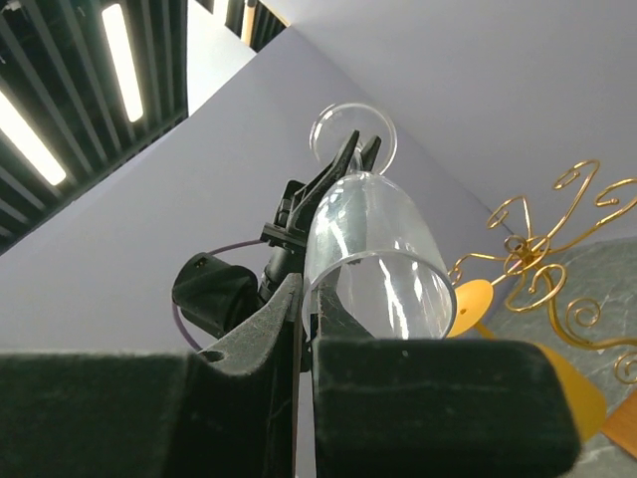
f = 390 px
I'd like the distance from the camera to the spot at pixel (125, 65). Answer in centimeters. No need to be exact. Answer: 276 cm
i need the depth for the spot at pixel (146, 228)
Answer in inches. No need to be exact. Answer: 33 in
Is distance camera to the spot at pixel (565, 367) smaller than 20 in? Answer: Yes
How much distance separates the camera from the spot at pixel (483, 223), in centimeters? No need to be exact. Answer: 105 cm
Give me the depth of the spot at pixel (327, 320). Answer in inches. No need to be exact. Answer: 4 in
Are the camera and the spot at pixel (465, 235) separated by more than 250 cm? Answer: No
